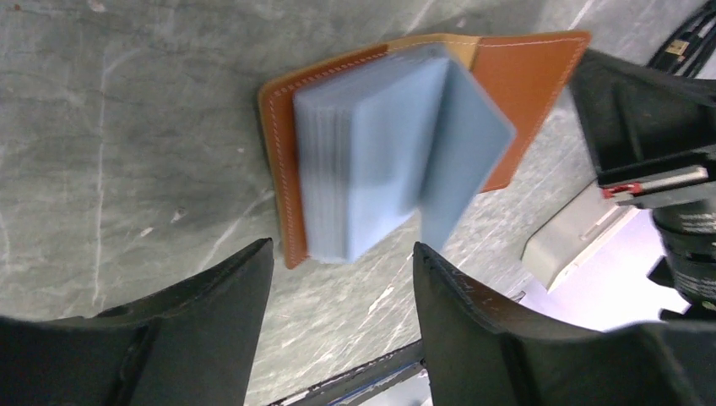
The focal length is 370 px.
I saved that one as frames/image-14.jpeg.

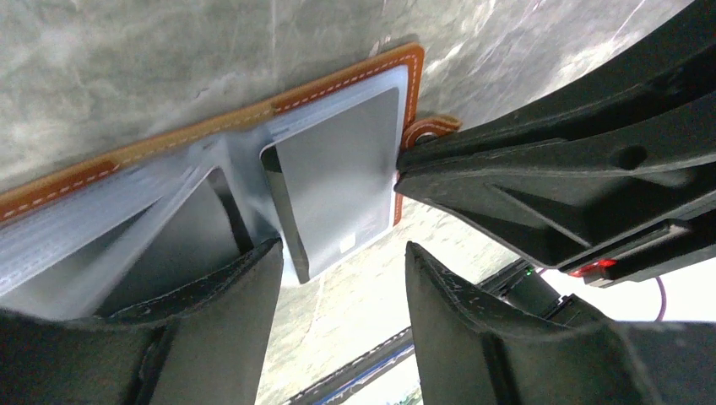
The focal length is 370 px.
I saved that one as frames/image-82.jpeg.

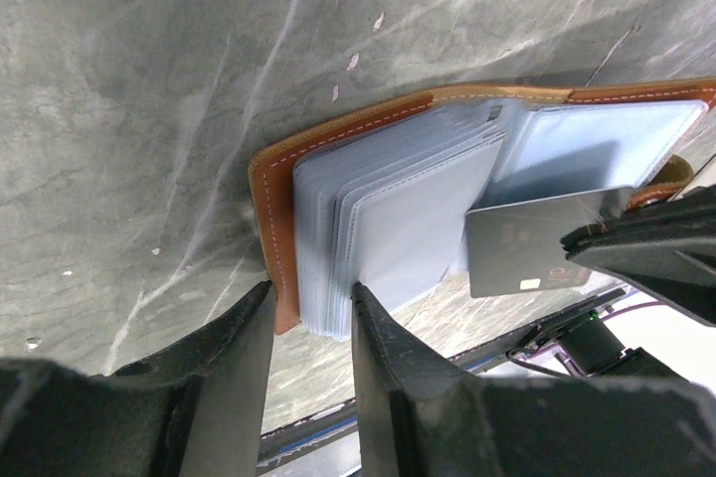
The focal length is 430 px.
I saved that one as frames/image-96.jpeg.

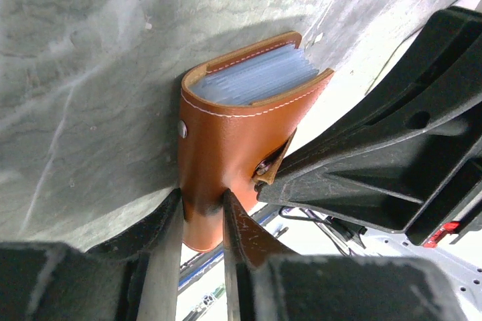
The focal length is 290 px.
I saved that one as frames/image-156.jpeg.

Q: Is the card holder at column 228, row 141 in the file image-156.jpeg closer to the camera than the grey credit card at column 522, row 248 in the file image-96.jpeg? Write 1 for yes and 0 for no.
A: 1
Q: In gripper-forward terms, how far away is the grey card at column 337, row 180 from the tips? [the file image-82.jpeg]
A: About 1.8 cm.
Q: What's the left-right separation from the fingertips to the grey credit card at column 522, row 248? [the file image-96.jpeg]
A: 8.6 cm to the right.
